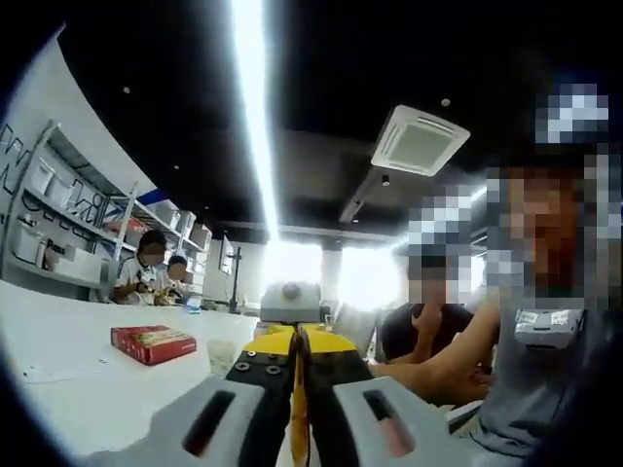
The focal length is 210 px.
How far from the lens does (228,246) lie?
212.0 cm

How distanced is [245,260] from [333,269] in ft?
7.436

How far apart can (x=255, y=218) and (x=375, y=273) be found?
326.4cm

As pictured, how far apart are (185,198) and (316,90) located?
3.305m

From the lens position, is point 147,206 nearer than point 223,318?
No

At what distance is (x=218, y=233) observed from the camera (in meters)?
5.177

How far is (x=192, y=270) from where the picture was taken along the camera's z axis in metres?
3.935

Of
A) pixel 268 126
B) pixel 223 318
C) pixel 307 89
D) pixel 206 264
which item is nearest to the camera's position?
pixel 223 318

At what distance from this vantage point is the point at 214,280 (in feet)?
14.951

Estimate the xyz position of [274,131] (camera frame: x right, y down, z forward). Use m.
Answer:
(-0.362, -1.251, 2.239)

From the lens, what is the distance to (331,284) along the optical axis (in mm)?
4996

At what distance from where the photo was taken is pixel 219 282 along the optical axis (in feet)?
14.921

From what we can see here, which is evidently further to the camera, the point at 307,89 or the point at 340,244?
the point at 340,244

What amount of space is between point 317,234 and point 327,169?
2548 millimetres

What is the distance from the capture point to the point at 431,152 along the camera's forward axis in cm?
183.9

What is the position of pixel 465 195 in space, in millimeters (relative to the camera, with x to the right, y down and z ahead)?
(2885, -721, 2783)

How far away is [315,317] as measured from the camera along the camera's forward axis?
0.241m
